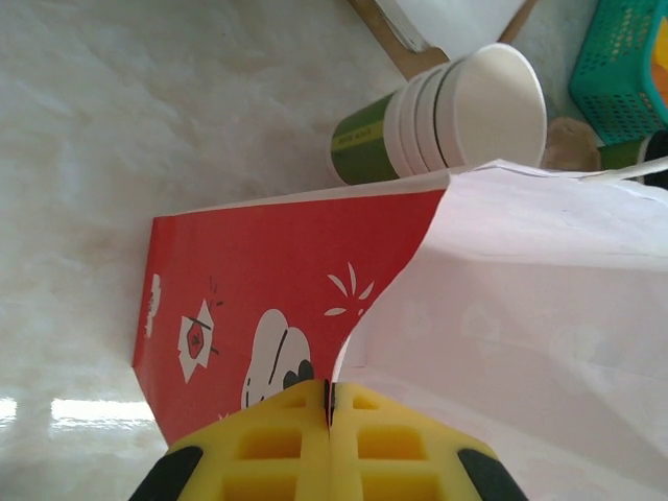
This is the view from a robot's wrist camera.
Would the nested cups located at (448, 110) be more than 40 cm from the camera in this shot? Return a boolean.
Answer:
False
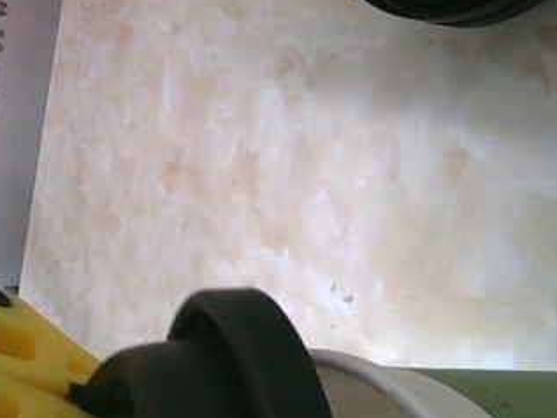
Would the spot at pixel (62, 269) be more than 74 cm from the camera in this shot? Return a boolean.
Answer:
False
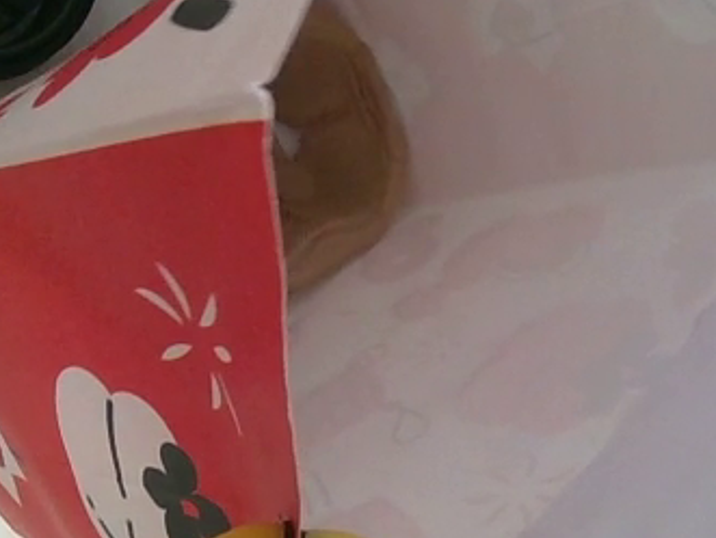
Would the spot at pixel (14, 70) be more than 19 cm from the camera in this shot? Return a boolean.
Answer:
True
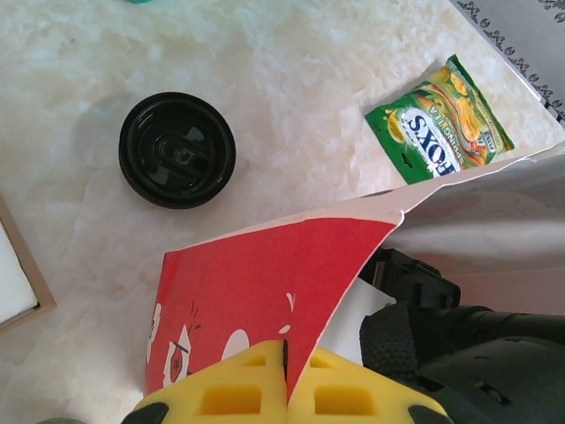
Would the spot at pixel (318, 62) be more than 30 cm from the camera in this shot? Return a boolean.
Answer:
True
